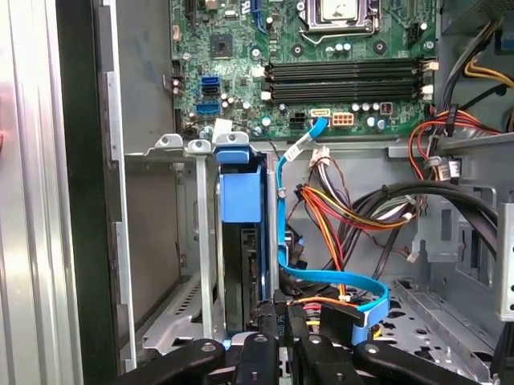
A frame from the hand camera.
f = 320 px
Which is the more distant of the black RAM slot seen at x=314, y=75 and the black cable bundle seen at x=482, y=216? the black RAM slot
